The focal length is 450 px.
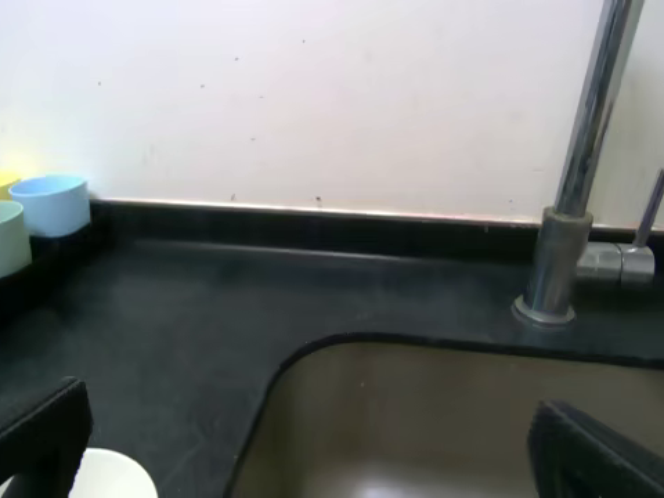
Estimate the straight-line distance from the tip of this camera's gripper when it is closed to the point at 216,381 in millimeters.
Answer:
247

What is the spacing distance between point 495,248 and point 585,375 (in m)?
0.160

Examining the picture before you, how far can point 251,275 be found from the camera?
456mm

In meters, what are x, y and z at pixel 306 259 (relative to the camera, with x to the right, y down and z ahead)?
(-0.028, 0.011, 0.488)

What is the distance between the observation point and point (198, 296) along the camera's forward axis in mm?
424

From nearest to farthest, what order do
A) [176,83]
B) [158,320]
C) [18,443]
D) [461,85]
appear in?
[18,443] → [158,320] → [461,85] → [176,83]

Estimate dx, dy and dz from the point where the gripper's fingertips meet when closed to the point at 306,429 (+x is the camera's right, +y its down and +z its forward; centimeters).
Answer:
(-1.2, 8.8, 19.8)

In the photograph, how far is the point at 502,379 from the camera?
33.9 cm

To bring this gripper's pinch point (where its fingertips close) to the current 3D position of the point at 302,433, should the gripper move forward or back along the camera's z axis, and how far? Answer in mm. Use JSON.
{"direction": "forward", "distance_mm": 195}

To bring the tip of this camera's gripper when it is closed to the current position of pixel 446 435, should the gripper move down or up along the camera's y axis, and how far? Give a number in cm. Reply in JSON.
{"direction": "down", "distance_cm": 8.9}

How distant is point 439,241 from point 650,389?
0.216 m

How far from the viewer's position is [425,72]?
42.4 centimetres

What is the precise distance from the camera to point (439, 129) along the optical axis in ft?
1.460

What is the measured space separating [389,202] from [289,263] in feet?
0.405

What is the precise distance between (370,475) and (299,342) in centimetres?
12.3

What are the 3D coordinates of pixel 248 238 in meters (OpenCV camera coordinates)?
(-0.095, -0.012, 0.510)

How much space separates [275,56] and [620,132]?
0.329 meters

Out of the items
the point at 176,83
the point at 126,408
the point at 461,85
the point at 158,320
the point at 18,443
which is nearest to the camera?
the point at 18,443

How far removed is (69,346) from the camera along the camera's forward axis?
0.361m

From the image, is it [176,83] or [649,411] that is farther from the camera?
[176,83]

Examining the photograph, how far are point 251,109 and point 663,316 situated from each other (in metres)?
0.422

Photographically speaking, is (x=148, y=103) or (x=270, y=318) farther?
(x=148, y=103)

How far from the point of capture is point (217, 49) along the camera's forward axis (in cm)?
43.8

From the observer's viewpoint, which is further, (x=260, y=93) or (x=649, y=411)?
(x=260, y=93)

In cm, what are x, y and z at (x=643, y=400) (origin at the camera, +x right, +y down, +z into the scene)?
(21.7, 10.6, 32.5)

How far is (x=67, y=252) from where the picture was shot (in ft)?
1.479

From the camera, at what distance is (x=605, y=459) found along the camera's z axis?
0.248ft
